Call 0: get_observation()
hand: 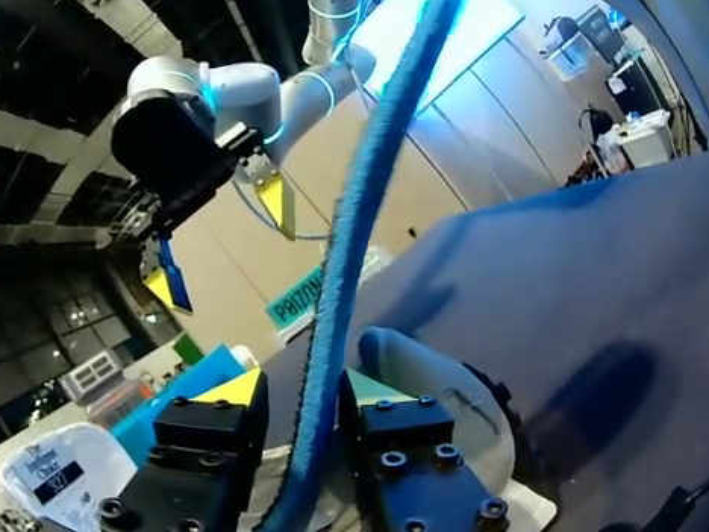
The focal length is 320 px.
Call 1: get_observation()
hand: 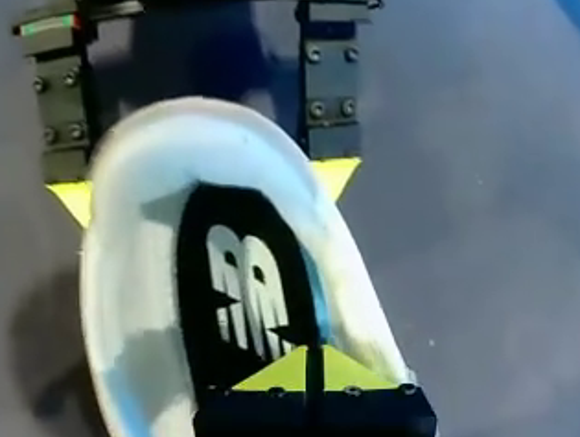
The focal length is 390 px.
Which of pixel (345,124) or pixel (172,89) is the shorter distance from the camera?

Pixel (345,124)

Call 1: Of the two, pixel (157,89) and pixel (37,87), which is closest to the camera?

Pixel (37,87)

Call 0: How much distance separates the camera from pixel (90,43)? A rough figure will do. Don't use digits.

Two hundred seven centimetres

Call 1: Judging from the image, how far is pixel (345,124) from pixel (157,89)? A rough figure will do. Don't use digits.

Eleven centimetres

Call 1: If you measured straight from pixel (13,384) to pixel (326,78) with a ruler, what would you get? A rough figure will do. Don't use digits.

Twenty-one centimetres

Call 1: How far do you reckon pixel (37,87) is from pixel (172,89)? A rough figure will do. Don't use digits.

Eight centimetres

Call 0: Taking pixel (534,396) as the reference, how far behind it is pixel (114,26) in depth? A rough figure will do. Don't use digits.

Two hundred centimetres

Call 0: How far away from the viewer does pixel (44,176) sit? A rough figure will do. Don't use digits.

Two hundred eighty-seven centimetres

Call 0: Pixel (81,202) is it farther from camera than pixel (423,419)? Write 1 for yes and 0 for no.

1

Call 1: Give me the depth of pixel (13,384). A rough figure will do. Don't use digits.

Fifteen centimetres

